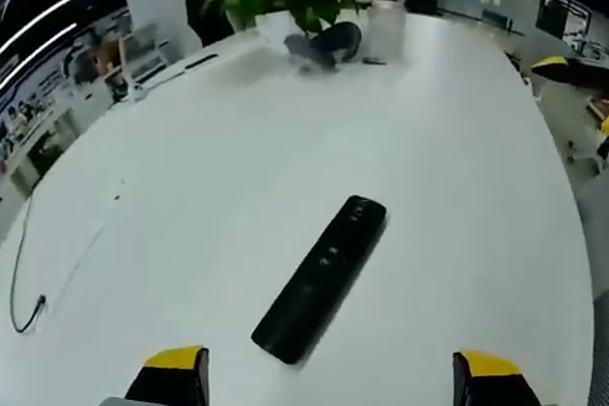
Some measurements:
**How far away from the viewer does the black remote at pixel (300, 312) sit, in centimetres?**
Estimated at 17.6 cm.

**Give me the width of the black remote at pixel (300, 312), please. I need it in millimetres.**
The black remote at pixel (300, 312): about 39 mm.

